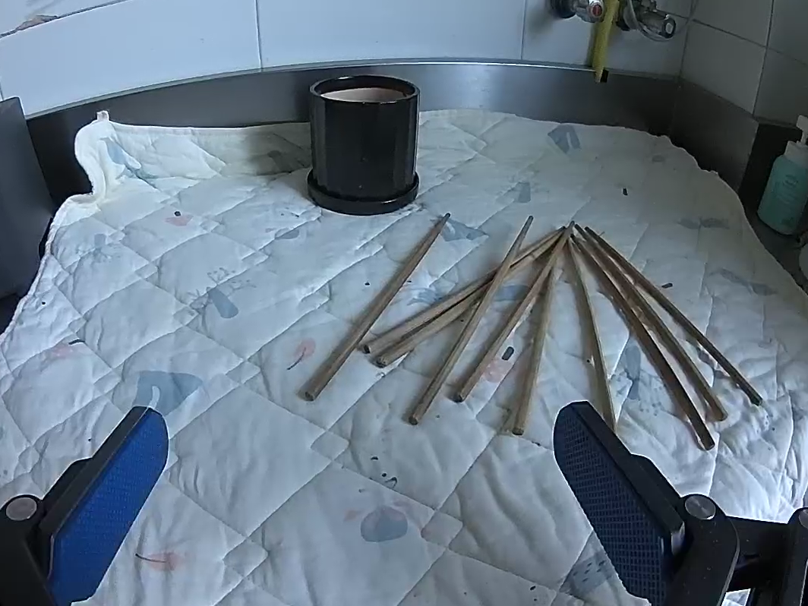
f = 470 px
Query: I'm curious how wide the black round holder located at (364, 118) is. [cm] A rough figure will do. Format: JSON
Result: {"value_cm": 10}
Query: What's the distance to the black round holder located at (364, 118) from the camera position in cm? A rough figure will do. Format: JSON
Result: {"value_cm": 39}
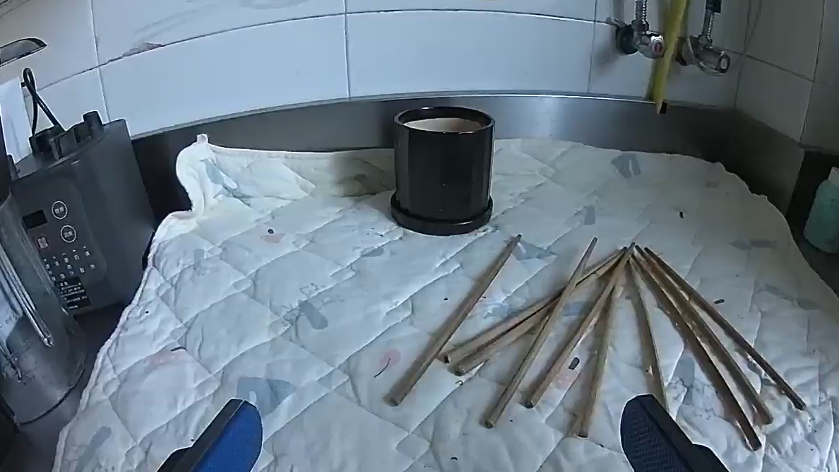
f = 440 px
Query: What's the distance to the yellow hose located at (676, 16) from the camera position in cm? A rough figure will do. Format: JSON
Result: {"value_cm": 48}
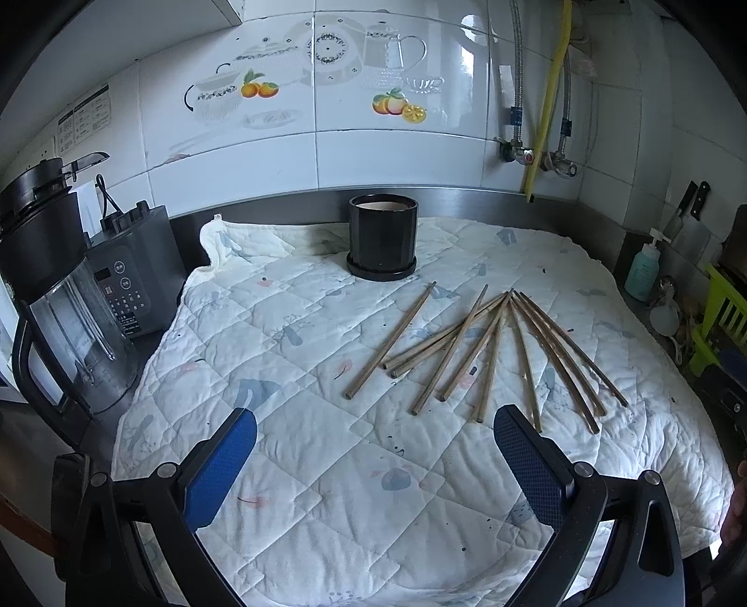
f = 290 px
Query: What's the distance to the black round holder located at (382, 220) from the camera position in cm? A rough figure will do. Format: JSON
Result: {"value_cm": 37}
